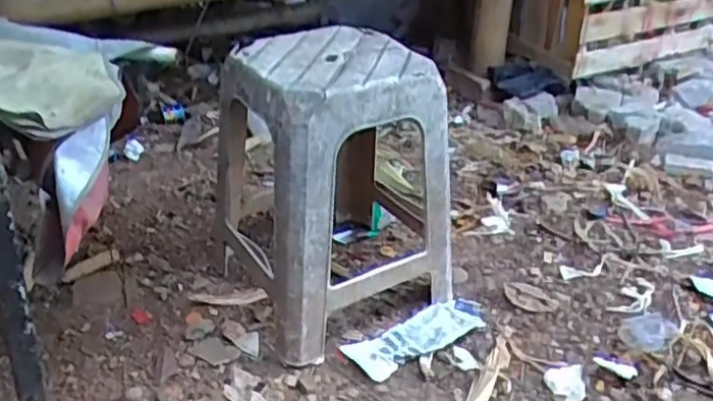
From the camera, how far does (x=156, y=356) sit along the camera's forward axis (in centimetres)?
115.6

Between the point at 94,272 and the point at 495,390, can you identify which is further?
the point at 94,272

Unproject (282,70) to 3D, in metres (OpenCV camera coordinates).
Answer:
(-0.112, -0.197, 1.055)

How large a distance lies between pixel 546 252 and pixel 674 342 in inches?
12.27

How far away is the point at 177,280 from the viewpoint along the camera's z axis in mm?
1313

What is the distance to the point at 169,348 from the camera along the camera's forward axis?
3.860ft

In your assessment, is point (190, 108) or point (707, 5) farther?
point (707, 5)

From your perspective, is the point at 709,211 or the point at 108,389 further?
the point at 709,211

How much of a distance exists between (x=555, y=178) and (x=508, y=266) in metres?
0.368

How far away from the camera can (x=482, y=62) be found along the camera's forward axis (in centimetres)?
203.8

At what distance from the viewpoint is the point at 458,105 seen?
6.651ft

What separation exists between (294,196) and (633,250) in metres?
0.758

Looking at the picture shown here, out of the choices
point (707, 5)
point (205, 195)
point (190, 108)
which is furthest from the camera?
point (707, 5)

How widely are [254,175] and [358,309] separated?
1.788 feet

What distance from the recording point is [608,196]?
156.9 cm

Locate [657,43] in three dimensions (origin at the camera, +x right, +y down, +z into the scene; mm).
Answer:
(861, -450, 1992)

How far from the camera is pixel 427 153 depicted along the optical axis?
114.5 centimetres

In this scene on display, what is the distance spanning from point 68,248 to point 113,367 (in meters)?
0.312

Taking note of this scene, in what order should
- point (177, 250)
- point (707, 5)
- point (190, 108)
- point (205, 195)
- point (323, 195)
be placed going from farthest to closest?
point (707, 5) > point (190, 108) > point (205, 195) > point (177, 250) > point (323, 195)

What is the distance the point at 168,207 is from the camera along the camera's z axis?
1552 millimetres

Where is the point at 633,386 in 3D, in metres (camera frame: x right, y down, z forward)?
(0.436, 0.293, 1.098)

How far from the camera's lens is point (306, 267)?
1075 millimetres

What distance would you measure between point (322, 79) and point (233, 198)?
15.51 inches
